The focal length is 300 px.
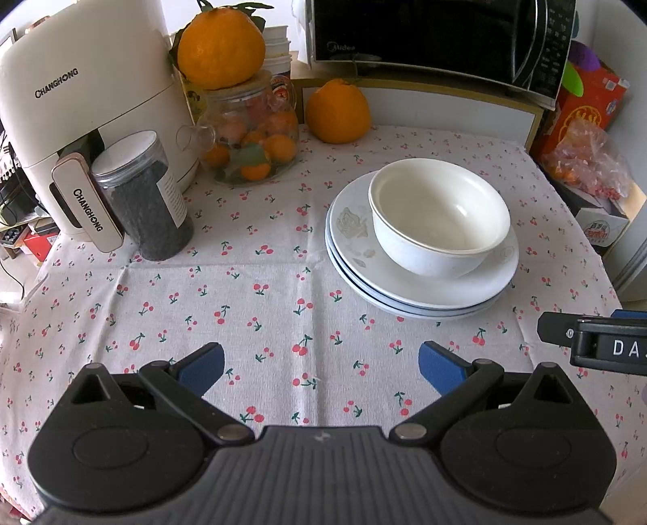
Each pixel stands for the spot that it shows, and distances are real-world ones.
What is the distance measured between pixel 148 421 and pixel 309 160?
1.253ft

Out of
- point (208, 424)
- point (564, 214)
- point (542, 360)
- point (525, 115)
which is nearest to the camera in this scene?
point (208, 424)

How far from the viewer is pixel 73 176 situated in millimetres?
190

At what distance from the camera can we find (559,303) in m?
0.250

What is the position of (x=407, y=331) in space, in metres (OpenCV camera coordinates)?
(0.070, 0.048, 0.240)

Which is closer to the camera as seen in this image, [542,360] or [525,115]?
[542,360]

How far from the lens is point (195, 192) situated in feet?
1.176

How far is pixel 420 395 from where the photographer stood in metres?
0.206

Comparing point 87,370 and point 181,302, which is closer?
point 87,370

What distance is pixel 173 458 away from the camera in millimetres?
46

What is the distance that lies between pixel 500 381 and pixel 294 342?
175 mm

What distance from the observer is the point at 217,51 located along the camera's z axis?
0.723ft

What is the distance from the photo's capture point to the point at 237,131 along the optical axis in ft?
1.037

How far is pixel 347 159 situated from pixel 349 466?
0.398 metres

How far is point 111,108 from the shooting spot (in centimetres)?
21.2

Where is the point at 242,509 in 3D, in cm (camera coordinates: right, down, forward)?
(-1.3, 3.9, 3.7)

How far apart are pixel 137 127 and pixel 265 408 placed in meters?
0.299

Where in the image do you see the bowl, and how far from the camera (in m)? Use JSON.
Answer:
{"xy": [439, 216], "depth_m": 0.259}
